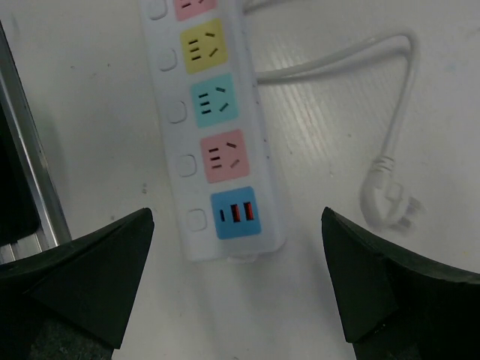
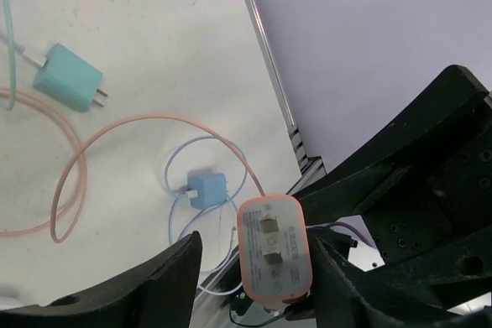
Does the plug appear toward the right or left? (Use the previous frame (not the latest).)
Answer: right
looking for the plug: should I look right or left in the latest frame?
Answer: left
